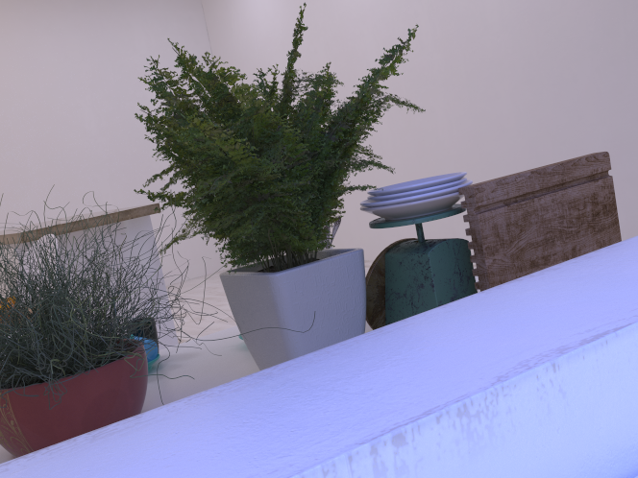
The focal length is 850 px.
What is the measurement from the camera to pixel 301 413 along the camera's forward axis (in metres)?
0.46

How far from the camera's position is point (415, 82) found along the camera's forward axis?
5.92 meters

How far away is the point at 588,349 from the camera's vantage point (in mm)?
487

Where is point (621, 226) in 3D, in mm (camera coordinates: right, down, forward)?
(1696, -71, 4849)

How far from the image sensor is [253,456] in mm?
405

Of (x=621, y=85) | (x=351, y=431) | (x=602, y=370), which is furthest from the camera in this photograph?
(x=621, y=85)

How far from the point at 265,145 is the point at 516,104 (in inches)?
172

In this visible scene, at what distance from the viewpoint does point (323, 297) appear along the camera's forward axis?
3.86 feet

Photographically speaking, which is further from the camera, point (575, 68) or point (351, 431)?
point (575, 68)

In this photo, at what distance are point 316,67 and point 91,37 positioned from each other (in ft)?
6.69

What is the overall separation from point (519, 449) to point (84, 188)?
713 centimetres

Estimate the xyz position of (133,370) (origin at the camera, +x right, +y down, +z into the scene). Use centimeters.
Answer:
(-25, 18, 112)

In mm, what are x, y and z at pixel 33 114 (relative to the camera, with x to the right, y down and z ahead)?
(-2358, -1025, 7013)

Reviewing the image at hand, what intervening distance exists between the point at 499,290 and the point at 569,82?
4.53 m

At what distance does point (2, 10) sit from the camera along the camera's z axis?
690 cm

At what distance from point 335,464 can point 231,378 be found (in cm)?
96

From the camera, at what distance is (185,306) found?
6.24 metres

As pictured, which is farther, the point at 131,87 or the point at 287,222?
the point at 131,87

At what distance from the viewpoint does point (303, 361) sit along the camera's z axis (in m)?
0.57

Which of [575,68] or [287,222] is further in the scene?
[575,68]

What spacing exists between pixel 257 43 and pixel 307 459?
722cm

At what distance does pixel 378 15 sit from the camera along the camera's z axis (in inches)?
239

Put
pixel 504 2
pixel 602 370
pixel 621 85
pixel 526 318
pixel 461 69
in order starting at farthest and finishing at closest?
pixel 461 69 → pixel 504 2 → pixel 621 85 → pixel 526 318 → pixel 602 370
